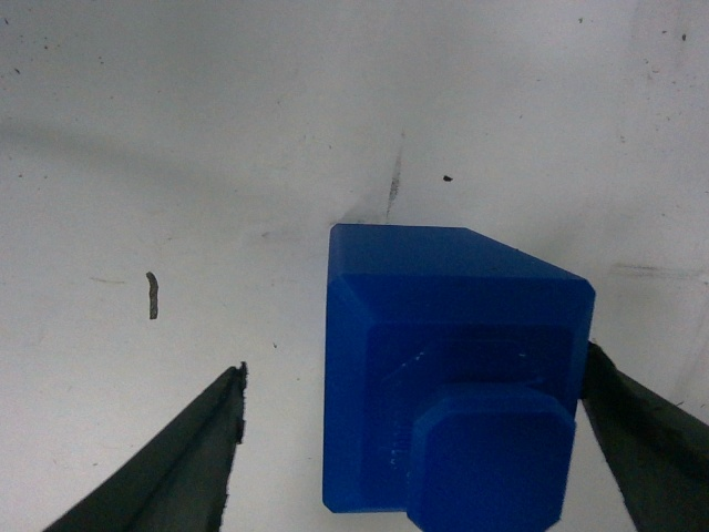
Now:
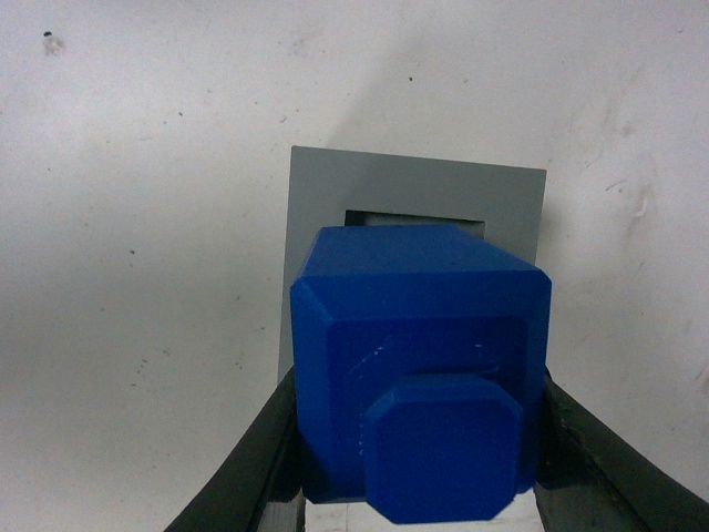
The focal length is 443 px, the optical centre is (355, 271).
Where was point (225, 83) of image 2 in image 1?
out of view
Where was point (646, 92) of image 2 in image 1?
out of view
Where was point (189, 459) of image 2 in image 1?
[91, 64]
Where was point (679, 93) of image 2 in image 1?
out of view
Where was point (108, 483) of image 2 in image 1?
out of view
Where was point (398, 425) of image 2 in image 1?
on the gripper
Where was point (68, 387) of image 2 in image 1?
out of view
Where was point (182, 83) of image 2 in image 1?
out of view
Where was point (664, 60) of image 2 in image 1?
out of view
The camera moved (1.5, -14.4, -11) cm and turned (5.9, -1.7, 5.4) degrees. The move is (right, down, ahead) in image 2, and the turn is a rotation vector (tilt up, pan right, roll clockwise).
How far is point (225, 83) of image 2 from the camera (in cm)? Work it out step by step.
Match in image 1: out of view, so can't triangulate
Depth by eye ≈ 22.0 cm
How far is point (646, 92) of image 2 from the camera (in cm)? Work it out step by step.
Match in image 1: out of view, so can't triangulate
Depth by eye ≈ 23.1 cm
